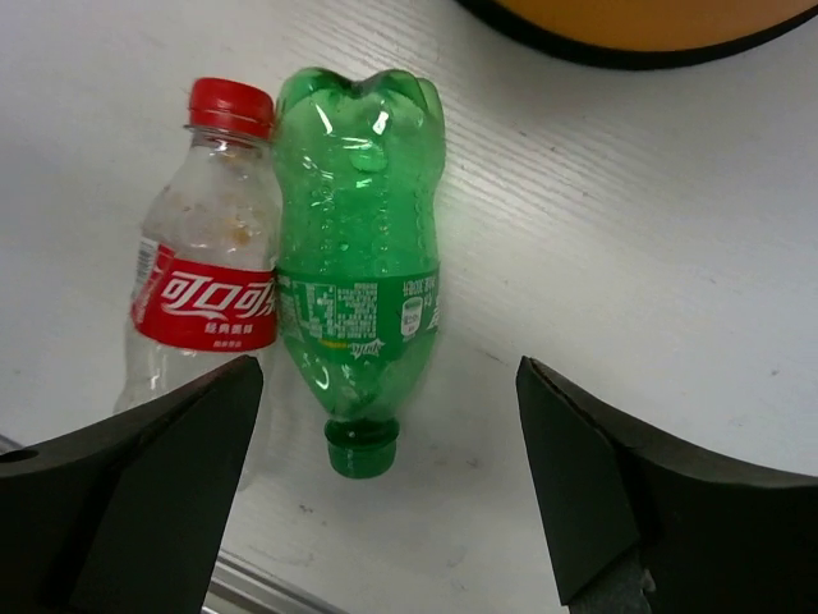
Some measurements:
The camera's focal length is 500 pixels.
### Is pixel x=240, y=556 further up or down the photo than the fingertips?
Down

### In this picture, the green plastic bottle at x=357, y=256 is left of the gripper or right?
Left

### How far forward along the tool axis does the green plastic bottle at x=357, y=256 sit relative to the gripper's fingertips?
~3.9 cm

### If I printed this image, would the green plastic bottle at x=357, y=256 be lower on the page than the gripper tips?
No

